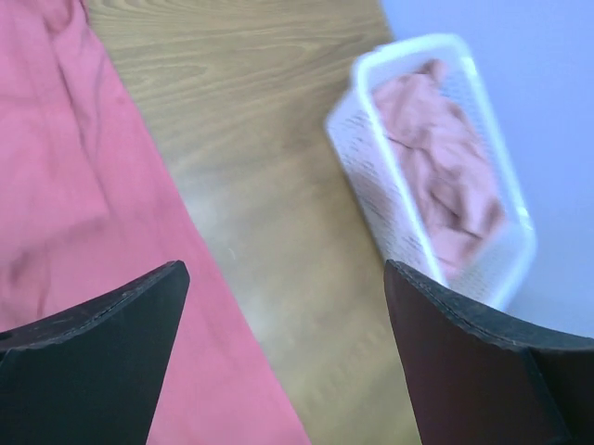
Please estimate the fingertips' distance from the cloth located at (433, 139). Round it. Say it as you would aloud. forty-two centimetres
